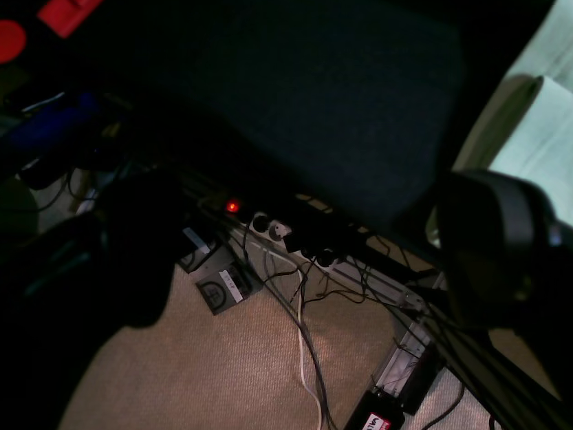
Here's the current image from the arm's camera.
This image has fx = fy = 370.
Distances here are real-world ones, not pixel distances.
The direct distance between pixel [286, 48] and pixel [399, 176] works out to 87 mm.
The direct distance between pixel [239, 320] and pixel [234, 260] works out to 166 mm.
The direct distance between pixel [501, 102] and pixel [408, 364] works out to 896 mm.
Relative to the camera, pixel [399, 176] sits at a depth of 186 mm.
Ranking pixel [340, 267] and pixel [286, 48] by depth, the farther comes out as pixel [340, 267].
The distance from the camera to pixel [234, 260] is 967 mm.
